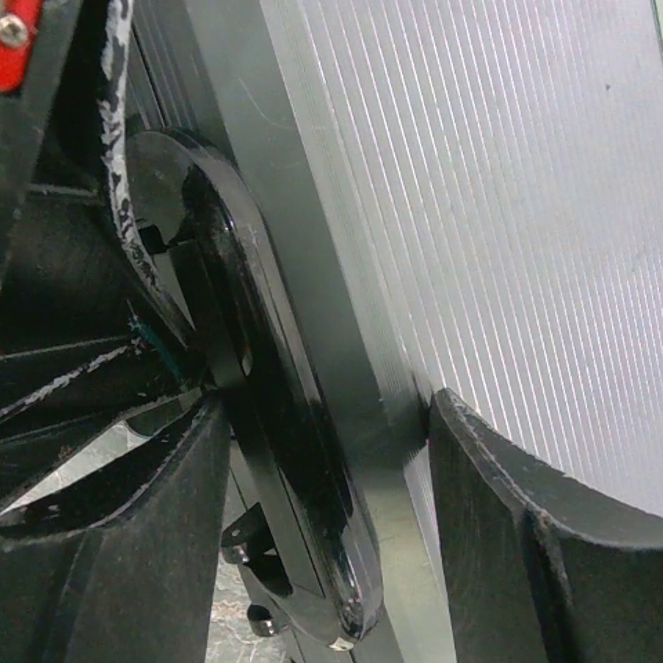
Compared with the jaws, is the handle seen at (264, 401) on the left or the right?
Left
